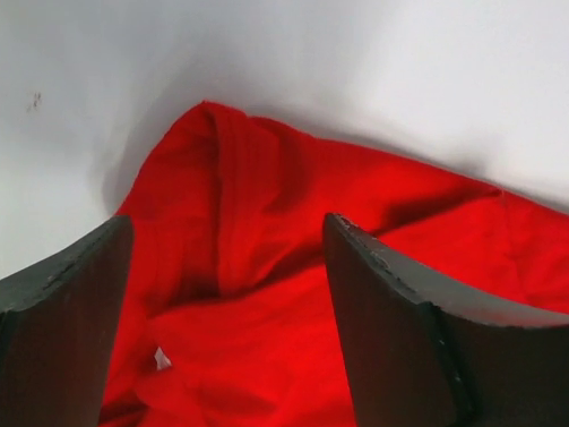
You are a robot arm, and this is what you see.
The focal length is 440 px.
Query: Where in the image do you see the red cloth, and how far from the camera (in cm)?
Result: 250,329, 21 centimetres
